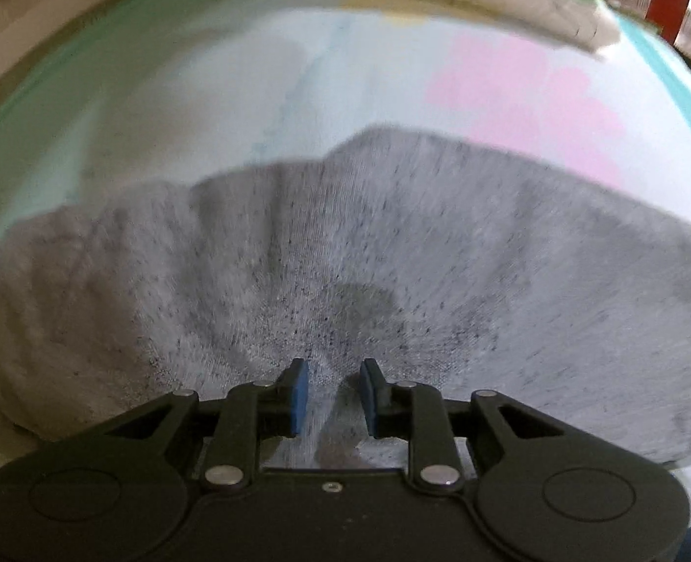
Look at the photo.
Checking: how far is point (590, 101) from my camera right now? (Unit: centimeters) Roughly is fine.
approximately 33cm
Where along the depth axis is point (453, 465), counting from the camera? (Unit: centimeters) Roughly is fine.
approximately 6cm
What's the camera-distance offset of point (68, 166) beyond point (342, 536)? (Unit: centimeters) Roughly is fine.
approximately 22cm
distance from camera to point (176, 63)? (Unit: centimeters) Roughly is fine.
approximately 35cm
